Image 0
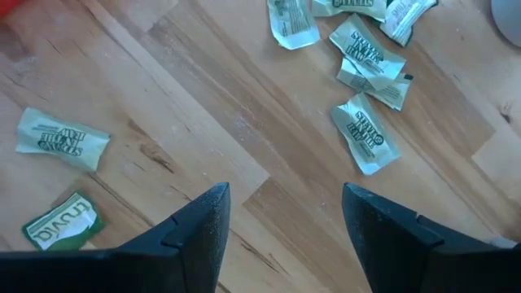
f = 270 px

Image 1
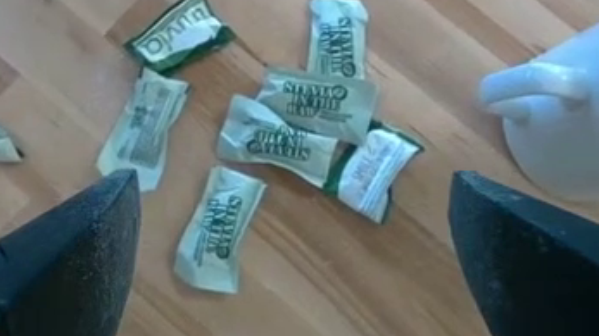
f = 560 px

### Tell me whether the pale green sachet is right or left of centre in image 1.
left

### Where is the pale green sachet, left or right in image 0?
right

